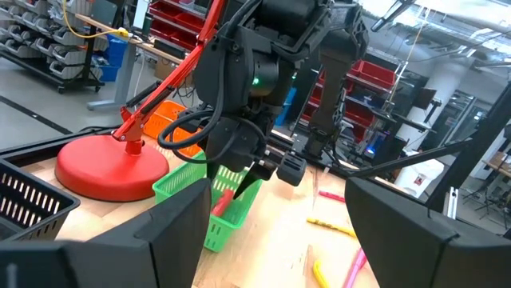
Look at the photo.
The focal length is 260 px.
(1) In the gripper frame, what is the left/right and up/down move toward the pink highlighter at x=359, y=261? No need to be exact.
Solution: Needs 0.15 meters to the right and 0.26 meters down to point at the pink highlighter at x=359, y=261.
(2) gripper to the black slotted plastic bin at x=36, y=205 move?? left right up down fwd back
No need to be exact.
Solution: Looks like 0.23 meters to the left, 0.08 meters down and 0.12 meters forward.
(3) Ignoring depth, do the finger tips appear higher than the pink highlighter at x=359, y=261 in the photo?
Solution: Yes.
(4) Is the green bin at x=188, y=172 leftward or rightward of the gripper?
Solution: For the green bin at x=188, y=172, it's left.
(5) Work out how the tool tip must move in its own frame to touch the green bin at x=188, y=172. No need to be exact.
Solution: In the end effector's own frame, reaching the green bin at x=188, y=172 takes a move of 0.11 meters to the left, 0.11 meters down and 0.25 meters forward.
